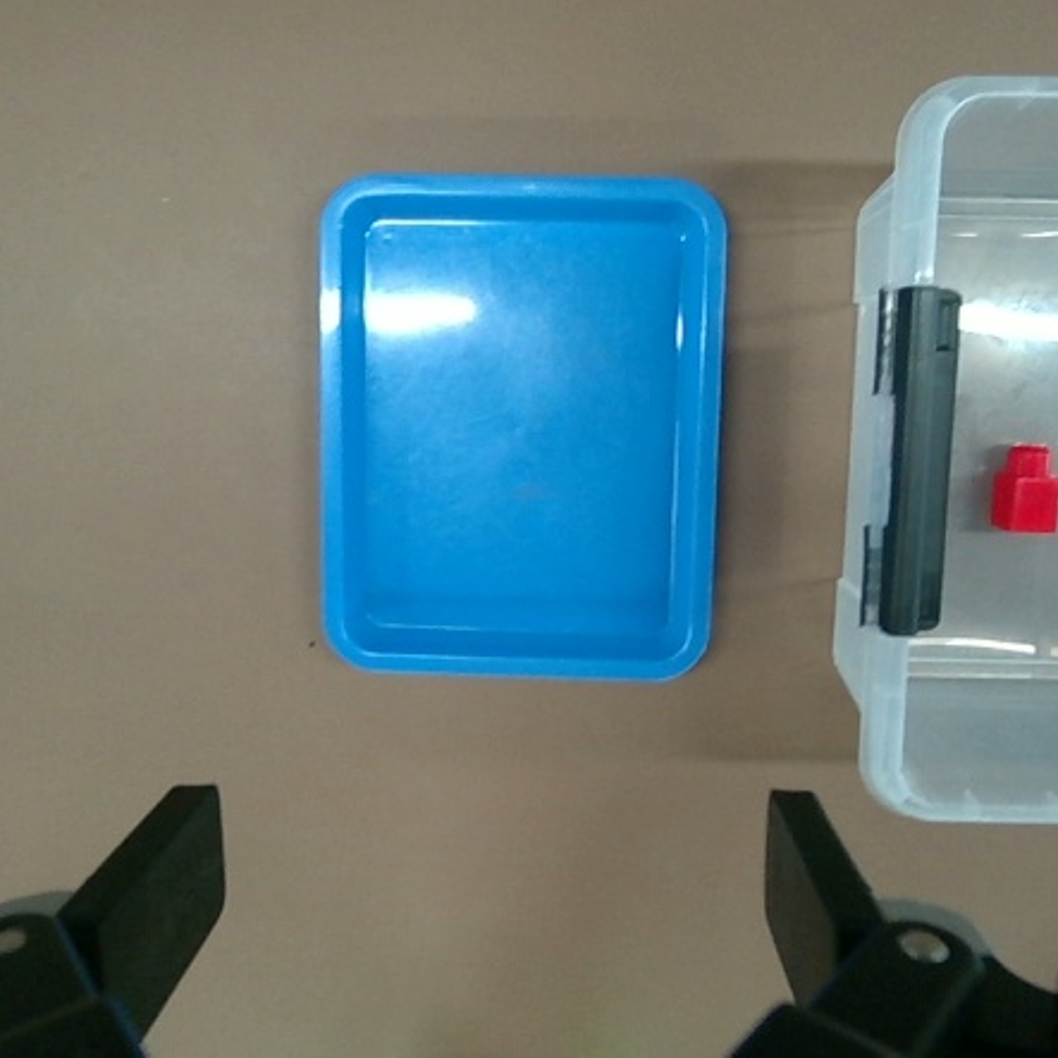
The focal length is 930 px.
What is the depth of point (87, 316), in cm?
64.3
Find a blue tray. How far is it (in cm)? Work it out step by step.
Pixel: (526, 328)
Endpoints: (512, 673), (525, 179)
Apparent size = sqrt((525 - 512)^2 + (673 - 179)^2) = 494 px
Real size: about 33.1 cm
Distance = focal length * real size / apparent size = 930 * 33.1 / 494 = 62.3 cm
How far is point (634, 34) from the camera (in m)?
0.610
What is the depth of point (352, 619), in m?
0.647
